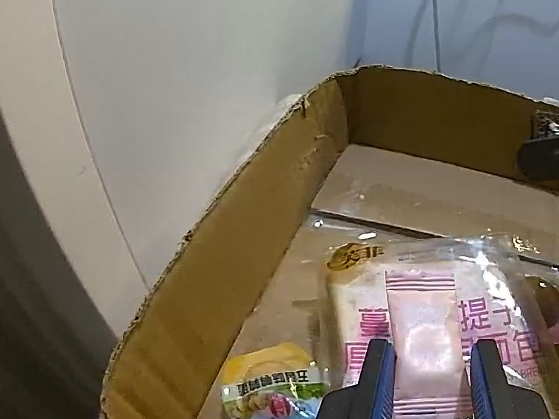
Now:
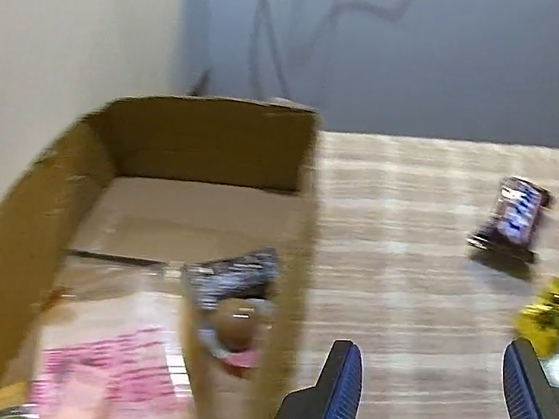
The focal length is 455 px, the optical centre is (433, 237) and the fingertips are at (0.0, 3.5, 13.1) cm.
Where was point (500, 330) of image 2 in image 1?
out of view
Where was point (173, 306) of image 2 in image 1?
[498, 277]
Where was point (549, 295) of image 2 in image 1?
out of view
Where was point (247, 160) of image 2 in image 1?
[499, 149]
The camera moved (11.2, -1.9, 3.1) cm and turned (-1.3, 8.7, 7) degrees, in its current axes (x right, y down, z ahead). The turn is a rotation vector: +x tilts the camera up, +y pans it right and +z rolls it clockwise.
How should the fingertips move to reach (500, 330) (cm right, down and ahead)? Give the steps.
Same point in image 1: out of view, so can't triangulate
Estimated depth ≈ 24.1 cm
Right of the camera = (x - centre x) · depth / focal length = (500 - 433) · 24.1 / 455 = 3.5 cm
Down from the camera = (y - centre y) · depth / focal length = (330 - 237) · 24.1 / 455 = 4.9 cm
Offset = (right, down, depth) - fingertips = (3.5, 4.9, 24.1) - (0.0, 3.5, 13.1) = (3.5, 1.4, 11.0) cm
Between the fingers? no
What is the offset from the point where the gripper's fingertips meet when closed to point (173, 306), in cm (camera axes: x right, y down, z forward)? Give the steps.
Same point in image 1: (498, 277)
Lens distortion: too large to triangulate
Estimated depth ≈ 17.1 cm
Right of the camera ≈ -11.2 cm
Down from the camera ≈ 3.0 cm
Offset = (right, down, depth) - fingertips = (-11.2, 3.0, 17.1) - (0.0, 3.5, 13.1) = (-11.2, -0.5, 4.0) cm
Between the fingers? no
